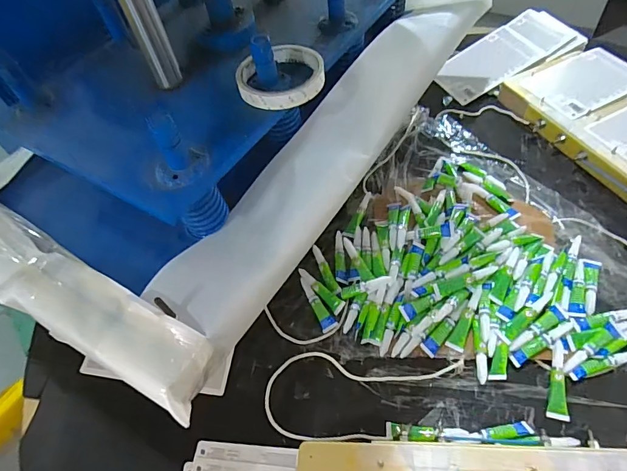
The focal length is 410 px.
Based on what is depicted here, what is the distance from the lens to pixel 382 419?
448mm

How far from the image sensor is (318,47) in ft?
1.552

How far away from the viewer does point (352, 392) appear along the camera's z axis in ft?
1.532

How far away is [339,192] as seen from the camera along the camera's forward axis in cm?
44.8

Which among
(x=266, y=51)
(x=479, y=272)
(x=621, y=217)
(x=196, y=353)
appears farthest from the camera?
(x=621, y=217)

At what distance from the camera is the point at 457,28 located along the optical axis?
1.966 feet

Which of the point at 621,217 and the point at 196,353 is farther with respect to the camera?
the point at 621,217

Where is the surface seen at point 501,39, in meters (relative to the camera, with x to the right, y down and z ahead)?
(0.346, -0.359, 0.762)

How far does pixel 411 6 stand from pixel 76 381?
0.653 metres

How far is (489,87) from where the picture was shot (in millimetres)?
724

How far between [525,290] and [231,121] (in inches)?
15.01

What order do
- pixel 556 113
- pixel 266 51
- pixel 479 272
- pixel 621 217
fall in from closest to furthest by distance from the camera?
pixel 266 51 < pixel 479 272 < pixel 621 217 < pixel 556 113

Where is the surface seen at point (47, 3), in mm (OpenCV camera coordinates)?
(-410, -357, 639)

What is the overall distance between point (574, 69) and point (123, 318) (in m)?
0.757

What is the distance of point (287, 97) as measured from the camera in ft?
1.315

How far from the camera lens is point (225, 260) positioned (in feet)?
1.253

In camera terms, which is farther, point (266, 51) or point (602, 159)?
point (602, 159)

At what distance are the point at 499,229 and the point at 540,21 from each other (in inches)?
18.92

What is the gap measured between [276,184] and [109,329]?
0.674 ft

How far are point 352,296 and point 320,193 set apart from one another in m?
0.158

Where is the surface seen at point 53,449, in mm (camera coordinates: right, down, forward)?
(-297, 244, 472)

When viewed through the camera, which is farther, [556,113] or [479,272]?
[556,113]

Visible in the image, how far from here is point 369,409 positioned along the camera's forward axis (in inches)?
17.92
